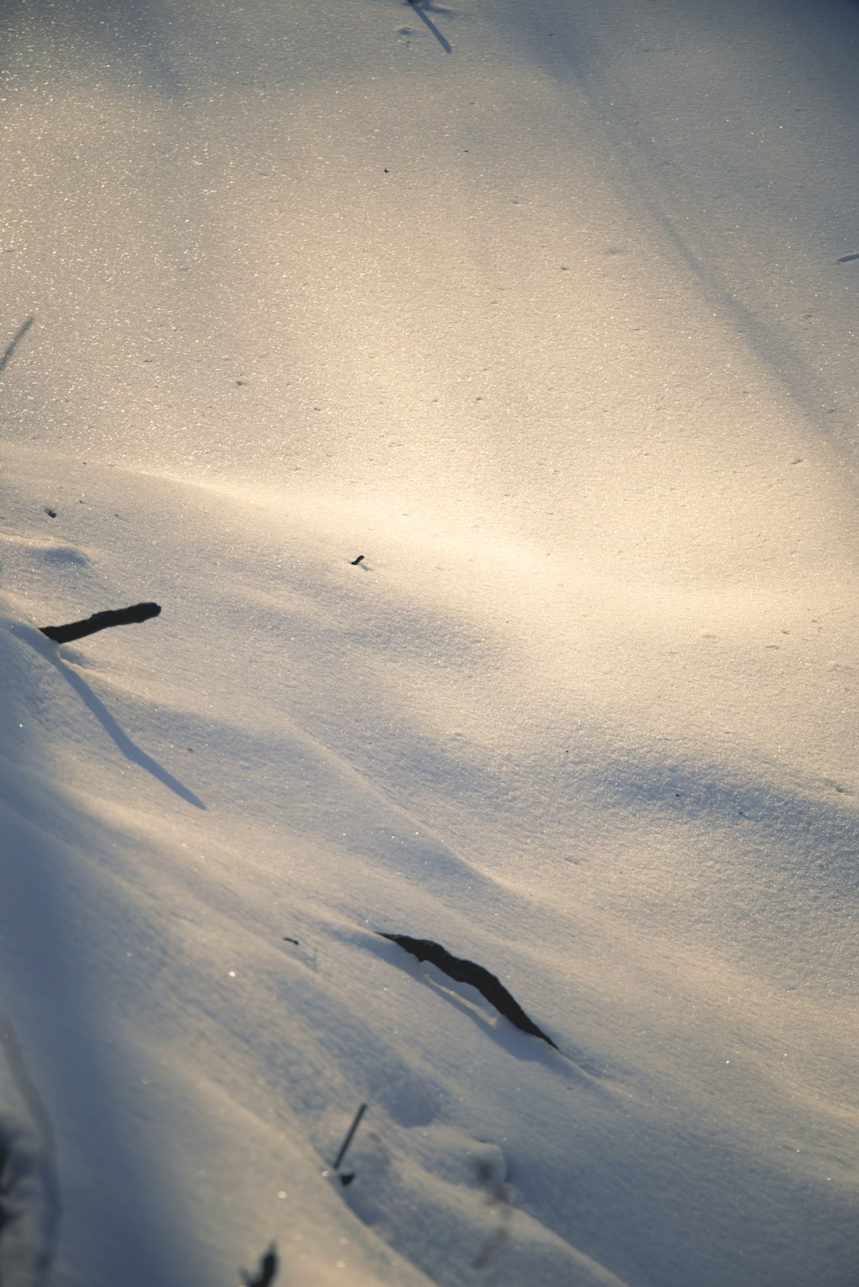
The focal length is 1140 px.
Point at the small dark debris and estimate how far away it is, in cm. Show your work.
Location: (472, 978)
Endpoints: (378, 931), (557, 1047)
Span in the image = √((557 - 378)² + (1047 - 931)²) = 213 px
Actual span ≈ 20.0 cm
Depth = focal length · actual span / span in the image = 1140 · 20.0 / 213 = 107.0 cm
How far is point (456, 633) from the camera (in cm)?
151.6
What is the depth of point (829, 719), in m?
1.510
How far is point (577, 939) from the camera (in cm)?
118.5
